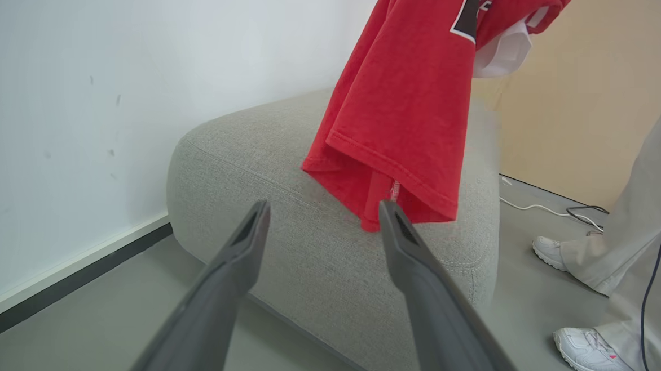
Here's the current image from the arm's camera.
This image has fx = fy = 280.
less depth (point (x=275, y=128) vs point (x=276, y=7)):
Point (x=275, y=128)
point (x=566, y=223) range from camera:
115 cm
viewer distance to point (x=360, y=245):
35 cm
